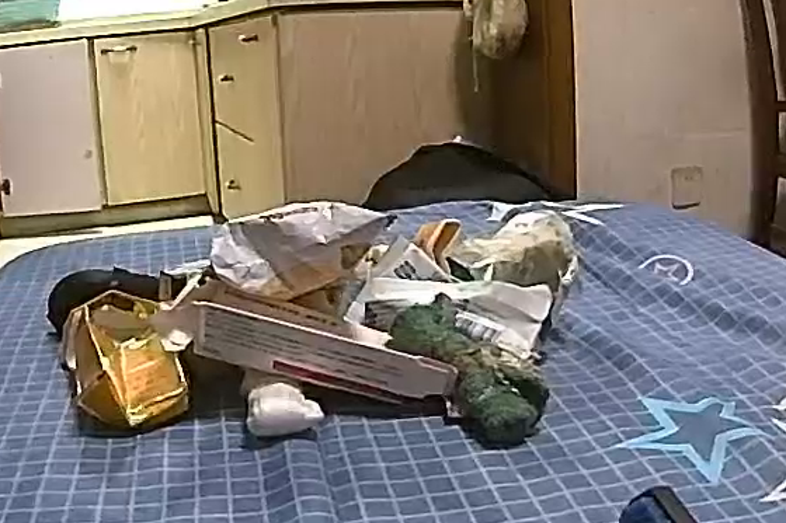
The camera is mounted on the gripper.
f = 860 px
* **the gold wrapper width (real) (millimetres):** 48
